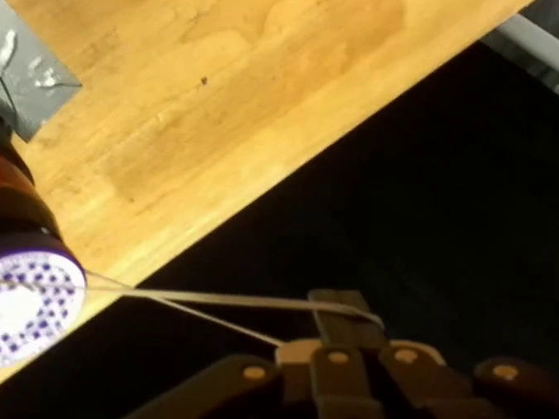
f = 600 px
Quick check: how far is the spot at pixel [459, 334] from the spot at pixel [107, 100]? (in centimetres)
50.4 cm
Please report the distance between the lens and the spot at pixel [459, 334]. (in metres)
0.699 m
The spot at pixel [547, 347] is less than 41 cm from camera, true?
no
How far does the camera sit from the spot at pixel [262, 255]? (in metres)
0.770 m
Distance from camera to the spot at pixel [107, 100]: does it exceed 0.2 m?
yes
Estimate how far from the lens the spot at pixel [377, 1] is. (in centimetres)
44.8 cm
